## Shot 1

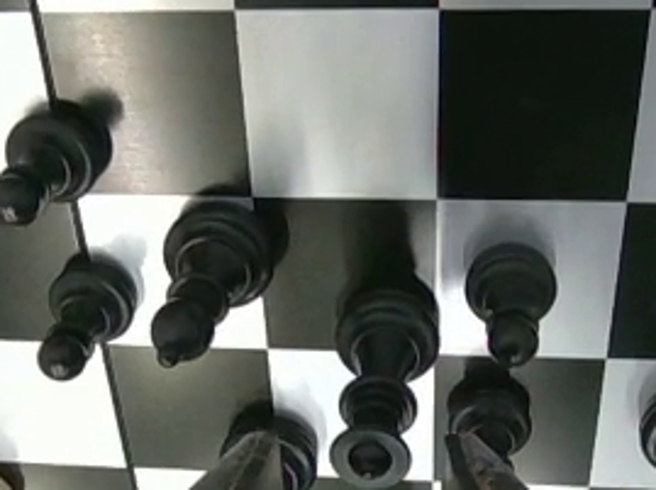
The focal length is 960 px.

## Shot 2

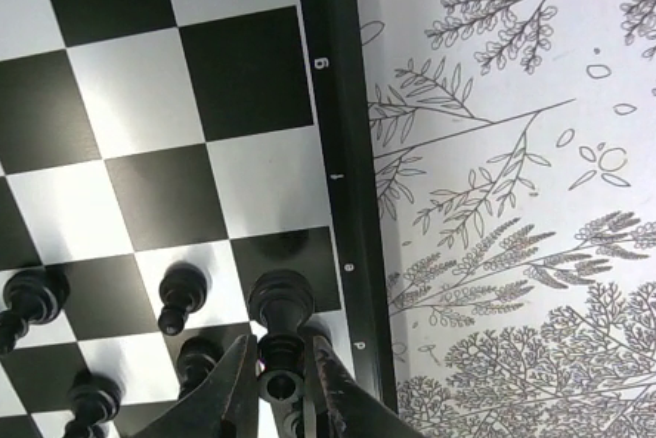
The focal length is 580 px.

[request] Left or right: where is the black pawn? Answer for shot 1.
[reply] right
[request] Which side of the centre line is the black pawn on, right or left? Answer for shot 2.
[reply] left
